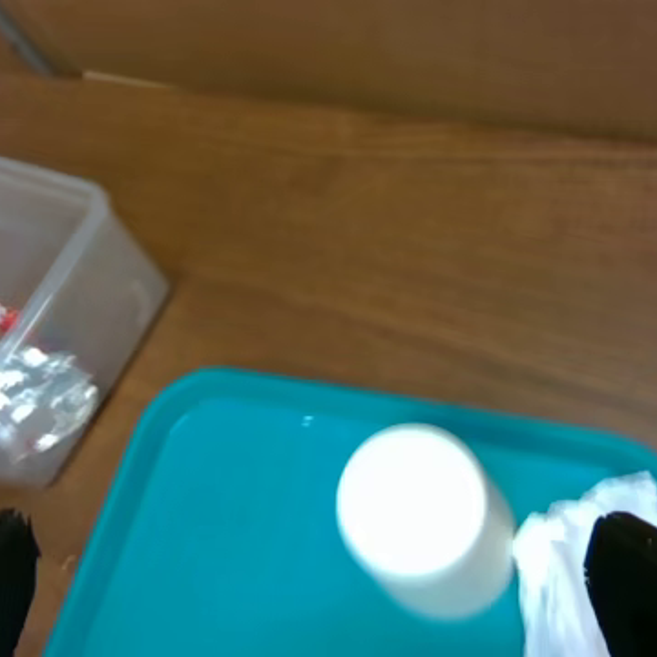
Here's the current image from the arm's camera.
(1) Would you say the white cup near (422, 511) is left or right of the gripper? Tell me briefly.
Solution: My answer: right.
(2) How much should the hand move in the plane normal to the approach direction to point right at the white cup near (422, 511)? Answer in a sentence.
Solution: Shift 4.0cm right and 8.0cm down.
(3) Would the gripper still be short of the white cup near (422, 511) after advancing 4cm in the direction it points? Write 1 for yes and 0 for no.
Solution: 1
